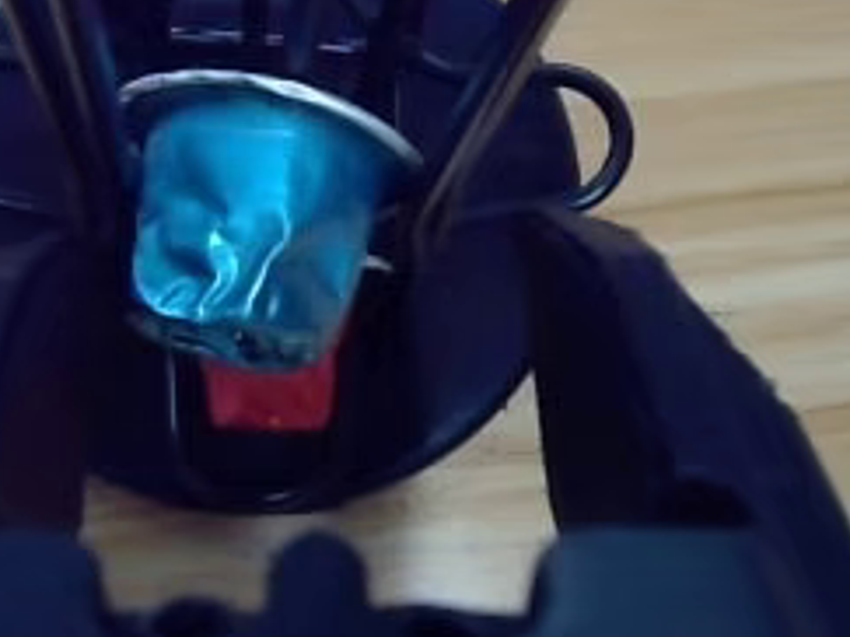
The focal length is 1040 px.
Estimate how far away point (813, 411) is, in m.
0.179
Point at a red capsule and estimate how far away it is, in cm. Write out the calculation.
Position in the image: (274, 400)
Edge pixels: (209, 404), (333, 385)
Span in the image = √((333 - 209)² + (404 - 385)²) = 125 px
Real span ≈ 1.7 cm
Distance from the camera = focal length × real span / span in the image = 1040 × 1.7 / 125 = 14.1 cm
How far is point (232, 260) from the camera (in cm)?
10.8
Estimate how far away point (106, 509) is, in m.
0.165
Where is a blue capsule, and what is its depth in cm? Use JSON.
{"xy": [267, 225], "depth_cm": 10.8}
